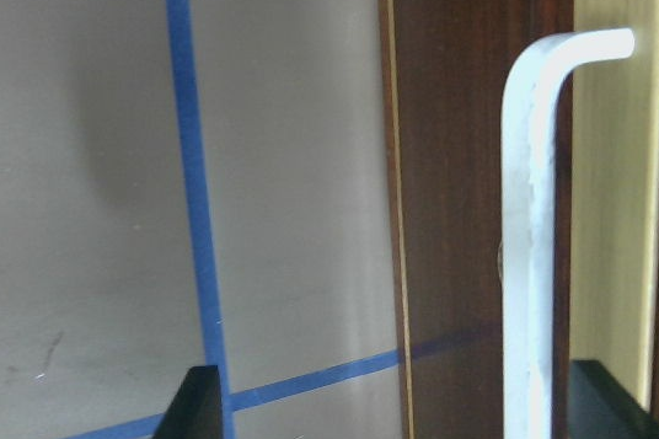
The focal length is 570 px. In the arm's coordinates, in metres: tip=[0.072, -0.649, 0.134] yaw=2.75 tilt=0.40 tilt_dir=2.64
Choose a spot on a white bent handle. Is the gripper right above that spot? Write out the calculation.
White bent handle: at (548, 60)
Where the gripper would land: (266, 248)
Error right in the image: about 0.049 m
Error up in the image: about 0.086 m
Image right, in the arm's axes = (cos(yaw), sin(yaw)) = (cos(2.75), sin(2.75)) = (-0.924, 0.382)
Image up, in the arm's axes = (-sin(yaw), cos(yaw)) = (-0.382, -0.924)
Move = error right * image right + error up * image up = 0.049 * (-0.924, 0.382) + 0.086 * (-0.382, -0.924) = (-0.078, -0.061) m
New position = tip + move = (0.072, -0.649) + (-0.078, -0.061) = (-0.006, -0.710) m
Distance to move = sqrt((-0.078)^2 + (-0.061)^2) = 0.099 m
Lined up (within 0.02 m)? 0.099 >= 0.02, so no
